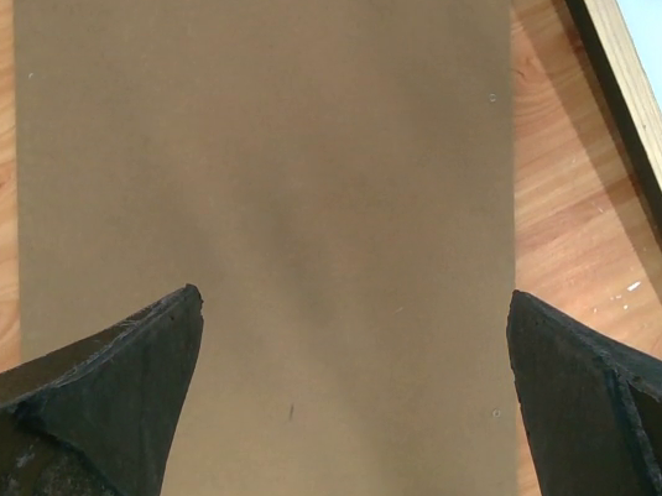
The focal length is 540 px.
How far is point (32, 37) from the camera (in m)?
0.332
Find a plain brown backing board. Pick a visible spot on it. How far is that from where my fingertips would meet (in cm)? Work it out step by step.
Where the fingertips would meet: at (352, 301), depth ~ 14.9 cm
Plain brown backing board: at (265, 85), depth ~ 32.7 cm
Ahead = object depth - fingertip depth = 32.7 - 14.9 = 17.8 cm
Right of the fingertips ~ -5.5 cm
Down from the fingertips ~ -11.1 cm
Distance = sqrt(ahead**2 + right**2 + down**2) = sqrt(17.8**2 + (-5.5)**2 + (-11.1)**2) = 21.7 cm
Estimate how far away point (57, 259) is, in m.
0.333
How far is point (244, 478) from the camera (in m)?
0.329
